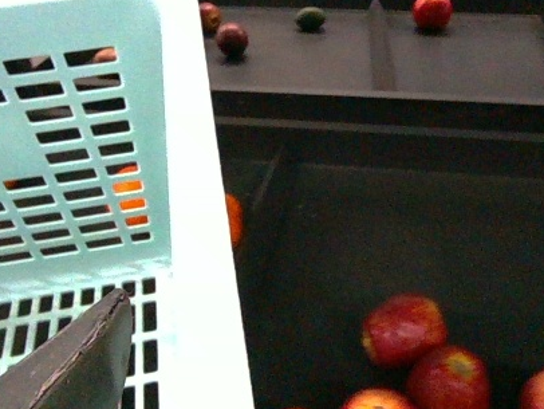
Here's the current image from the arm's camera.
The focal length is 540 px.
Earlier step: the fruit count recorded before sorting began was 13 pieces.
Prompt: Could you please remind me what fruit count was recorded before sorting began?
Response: 13 pieces

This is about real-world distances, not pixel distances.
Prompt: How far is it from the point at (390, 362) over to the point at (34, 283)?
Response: 35.9 cm

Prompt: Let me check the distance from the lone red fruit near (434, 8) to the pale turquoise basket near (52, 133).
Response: 108.0 cm

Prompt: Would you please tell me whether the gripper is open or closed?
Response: I can't tell, because only a dark part at the lower left edge might belong to the gripper.

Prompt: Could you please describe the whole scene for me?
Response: A pale green plastic basket with slotted sides and a white edge fills the left side of the view. Several red and orange-red round fruits sit on a dark surface at the lower right, and a few more fruits, including a dark green one, rest on a raised dark surface at the back. Something orange can be seen through and just beside the basket.

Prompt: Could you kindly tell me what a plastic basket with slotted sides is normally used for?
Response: It is normally used for holding, storing or carrying things.

